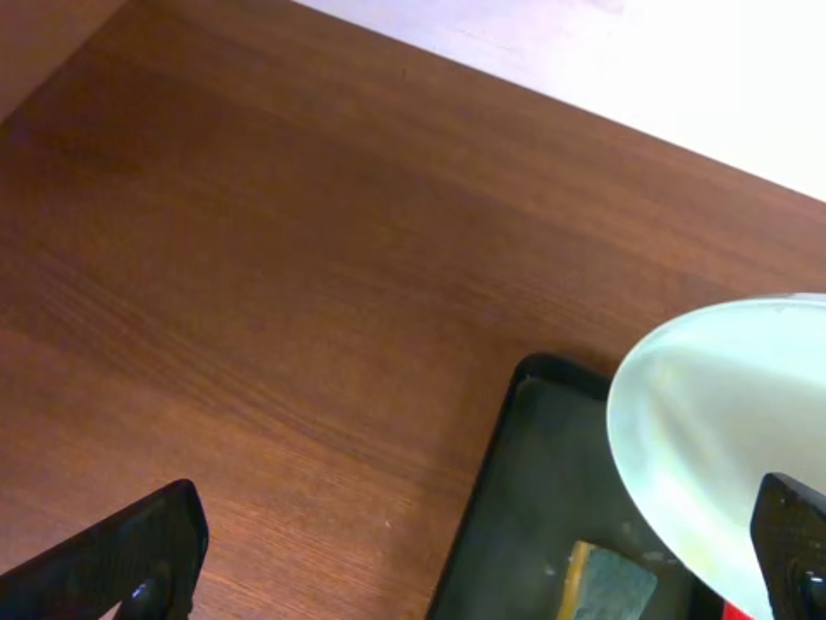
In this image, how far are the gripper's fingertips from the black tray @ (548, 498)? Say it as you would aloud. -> three hundred forty-eight millimetres
